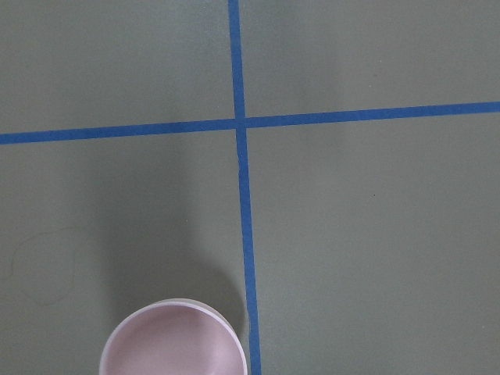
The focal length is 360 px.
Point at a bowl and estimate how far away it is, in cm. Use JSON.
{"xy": [173, 336], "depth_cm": 34.9}
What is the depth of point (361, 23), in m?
0.350
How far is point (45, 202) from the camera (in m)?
0.349
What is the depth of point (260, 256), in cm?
35.3
